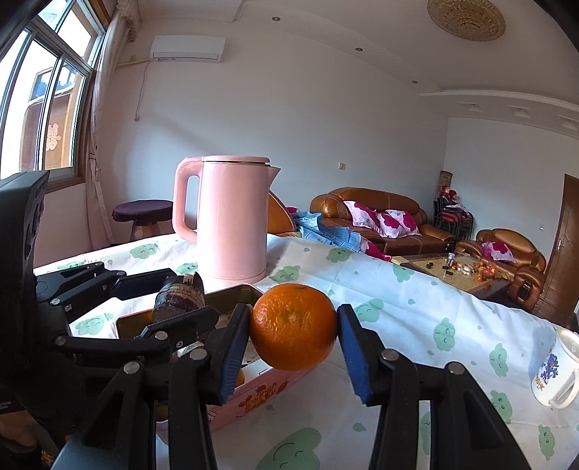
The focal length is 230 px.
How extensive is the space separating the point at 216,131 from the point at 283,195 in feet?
3.513

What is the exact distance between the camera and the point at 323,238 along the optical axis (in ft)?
4.687

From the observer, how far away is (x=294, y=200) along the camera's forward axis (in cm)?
277.3

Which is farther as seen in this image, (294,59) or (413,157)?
(413,157)

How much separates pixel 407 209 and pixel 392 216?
24.27 inches

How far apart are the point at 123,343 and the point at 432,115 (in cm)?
484.6

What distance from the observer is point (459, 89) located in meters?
2.402

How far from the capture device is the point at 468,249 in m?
2.550

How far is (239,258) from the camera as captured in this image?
0.398m

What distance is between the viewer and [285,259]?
48.5 cm

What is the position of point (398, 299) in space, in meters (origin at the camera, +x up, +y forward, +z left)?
(-0.111, 0.363, -0.192)

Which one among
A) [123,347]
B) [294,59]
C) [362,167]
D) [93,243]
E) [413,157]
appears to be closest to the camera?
[123,347]

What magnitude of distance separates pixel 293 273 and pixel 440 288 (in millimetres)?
287

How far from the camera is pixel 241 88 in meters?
2.150

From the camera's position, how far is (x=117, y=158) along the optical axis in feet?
5.994

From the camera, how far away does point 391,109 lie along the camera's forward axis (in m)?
2.956

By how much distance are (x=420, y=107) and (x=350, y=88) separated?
62.04 inches

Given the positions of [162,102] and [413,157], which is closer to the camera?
[162,102]

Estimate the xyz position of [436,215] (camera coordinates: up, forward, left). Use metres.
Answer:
(0.389, 3.510, -2.584)

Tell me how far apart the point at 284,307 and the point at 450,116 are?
17.163 feet

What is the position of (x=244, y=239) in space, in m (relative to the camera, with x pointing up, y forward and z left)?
(-0.008, 0.393, 0.077)

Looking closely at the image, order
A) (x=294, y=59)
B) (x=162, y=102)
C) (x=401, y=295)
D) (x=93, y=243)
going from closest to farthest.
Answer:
(x=401, y=295) < (x=93, y=243) < (x=162, y=102) < (x=294, y=59)
